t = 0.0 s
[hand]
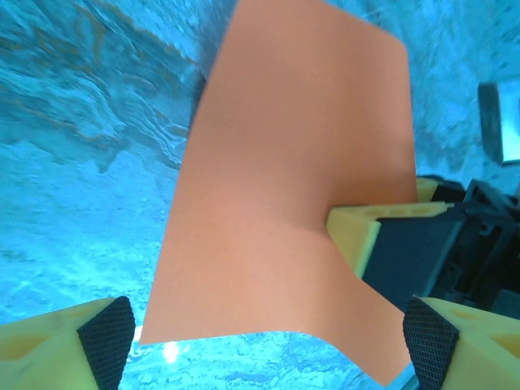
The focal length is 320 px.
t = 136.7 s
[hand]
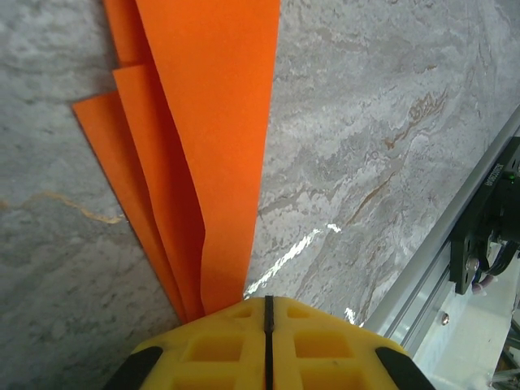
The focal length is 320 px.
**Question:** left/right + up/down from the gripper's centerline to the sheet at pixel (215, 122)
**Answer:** Aligning the claw with the sheet at pixel (215, 122) in the end effector's frame takes 0.012 m to the left and 0.056 m up.

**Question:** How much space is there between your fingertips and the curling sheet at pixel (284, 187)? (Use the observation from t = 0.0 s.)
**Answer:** The distance separating the curling sheet at pixel (284, 187) from the fingertips is 0.100 m.

